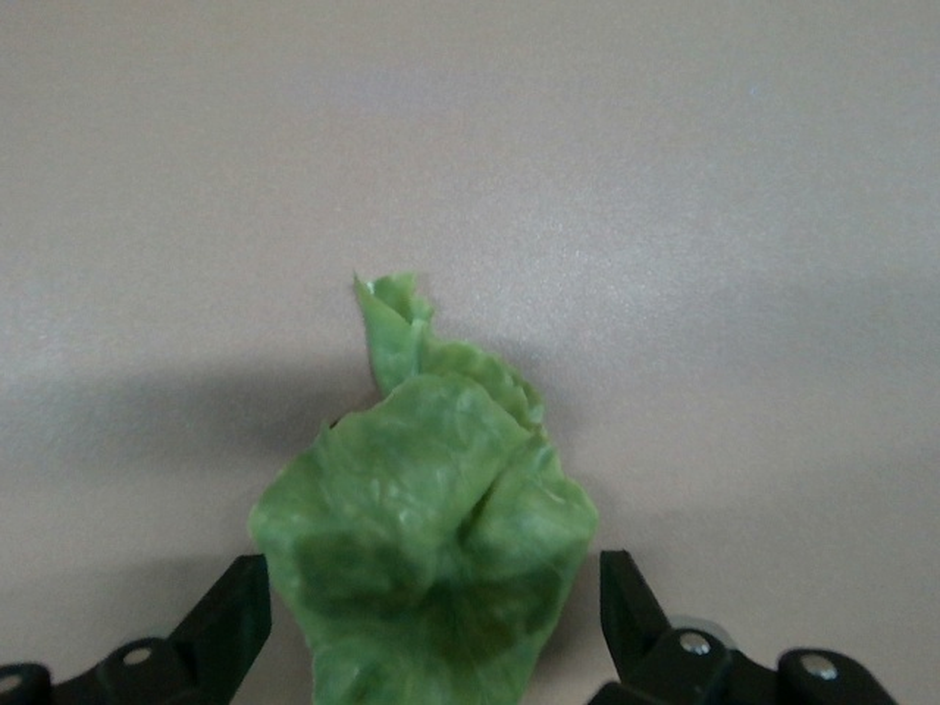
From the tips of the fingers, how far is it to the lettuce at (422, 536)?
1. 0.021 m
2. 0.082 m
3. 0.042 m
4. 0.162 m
1.
